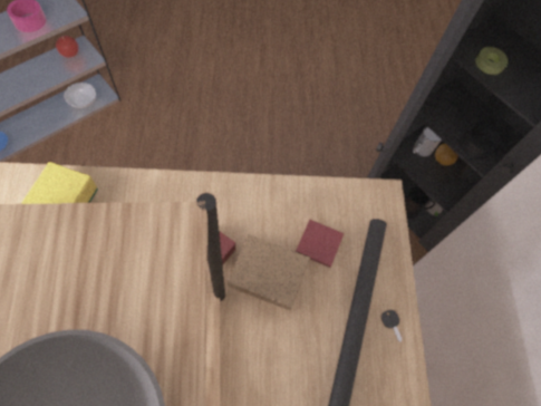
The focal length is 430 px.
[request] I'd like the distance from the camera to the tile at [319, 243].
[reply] 0.591 meters
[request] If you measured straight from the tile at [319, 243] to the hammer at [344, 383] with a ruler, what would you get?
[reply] 0.183 meters
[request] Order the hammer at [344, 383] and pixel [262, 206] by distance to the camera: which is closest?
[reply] the hammer at [344, 383]
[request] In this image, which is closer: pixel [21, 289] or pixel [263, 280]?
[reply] pixel [21, 289]
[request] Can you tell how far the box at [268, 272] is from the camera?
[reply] 0.555 meters
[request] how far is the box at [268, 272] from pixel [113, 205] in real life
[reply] 0.280 meters
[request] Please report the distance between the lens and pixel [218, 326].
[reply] 0.527 meters
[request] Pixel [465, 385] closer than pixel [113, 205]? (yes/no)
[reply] no
